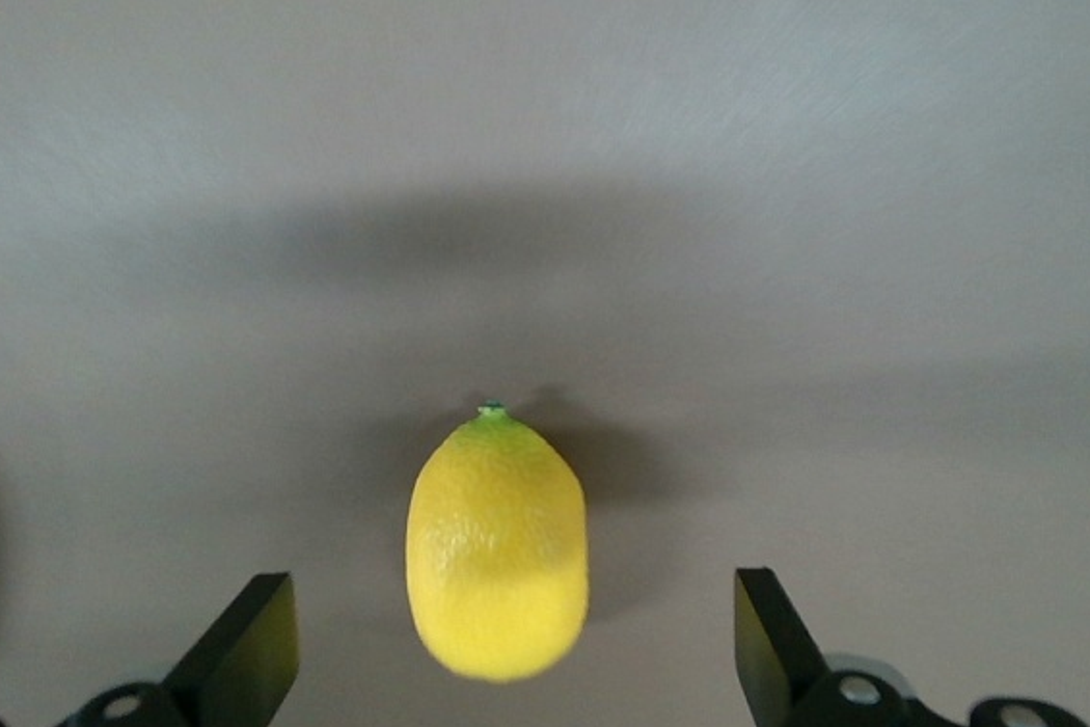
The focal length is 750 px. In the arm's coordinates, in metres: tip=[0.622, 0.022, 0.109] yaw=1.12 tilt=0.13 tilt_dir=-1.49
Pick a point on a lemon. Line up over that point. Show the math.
Lemon: at (498, 517)
Where the gripper would land: (568, 414)
Offset right in the picture ≈ -0.015 m
Offset up in the picture ≈ -0.014 m
Picture right, in the arm's axes = (cos(yaw), sin(yaw)) = (cos(1.12), sin(1.12)) = (0.436, 0.900)
Picture up, in the arm's axes = (-sin(yaw), cos(yaw)) = (-0.900, 0.436)
Move = offset right × picture right + offset up × picture up = -0.015 × (0.436, 0.900) + (-0.014) × (-0.900, 0.436) = (0.006, -0.020) m
Goal = tip + move = (0.622, 0.022) + (0.006, -0.020) = (0.628, 0.002) m
Distance to move = √(0.006² + (-0.020)²) = 0.021 m
Lined up before moving (within 0.02 m)? 0.021 ≥ 0.02, so no
